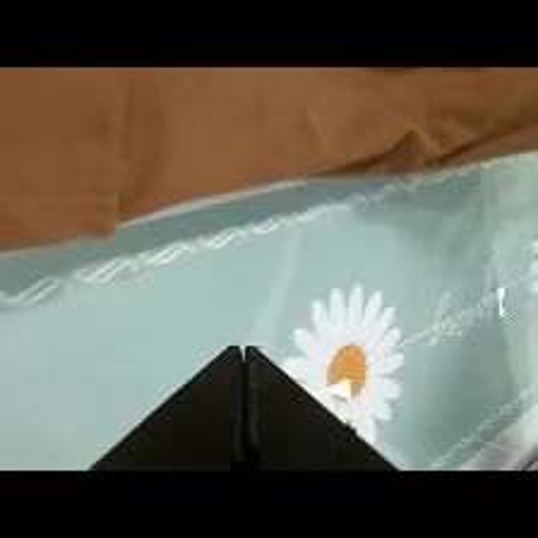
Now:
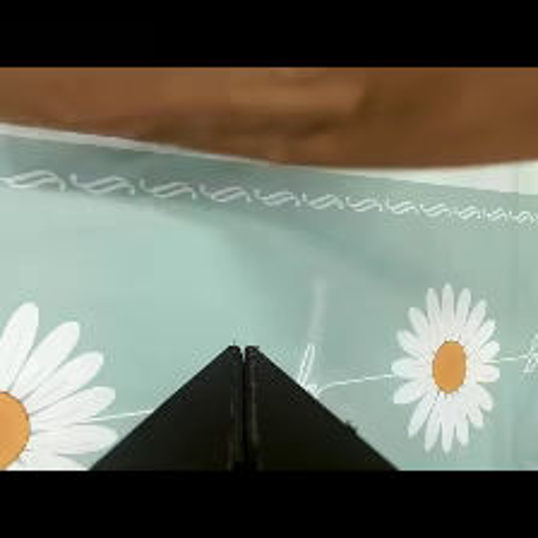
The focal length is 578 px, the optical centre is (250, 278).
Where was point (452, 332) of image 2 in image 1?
[346, 337]
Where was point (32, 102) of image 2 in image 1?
out of view
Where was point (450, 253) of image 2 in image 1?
[332, 254]
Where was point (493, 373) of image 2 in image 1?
[397, 360]
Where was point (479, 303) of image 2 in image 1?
[373, 296]
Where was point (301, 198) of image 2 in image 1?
[136, 259]
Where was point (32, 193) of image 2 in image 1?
out of view
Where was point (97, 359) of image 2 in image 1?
out of view
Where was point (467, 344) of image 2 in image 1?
[364, 343]
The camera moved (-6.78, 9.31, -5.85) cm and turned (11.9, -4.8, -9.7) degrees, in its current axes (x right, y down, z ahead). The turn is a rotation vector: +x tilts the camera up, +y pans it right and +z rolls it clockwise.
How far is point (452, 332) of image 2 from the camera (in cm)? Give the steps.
Match in image 1: (346, 337)
Lens distortion: small
Corrected for the turn = (346, 337) rotated by (-11.9, 4.8, 9.7) degrees = (380, 485)
Parallax in y = 485 - 332 = 153 px
Pixels from centre = 485 - 278 = 207 px
Depth = (focal length * move down - pixels from centre * move ahead) / parallax = (578 * 9.31 - 207 * (-5.85)) / 153 = (5381.18 - (-1210.95)) / 153 = 6592.13 / 153 = 43.1 cm
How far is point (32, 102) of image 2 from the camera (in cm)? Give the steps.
Match in image 1: out of view, so can't triangulate
Estimated depth: about 26.8 cm
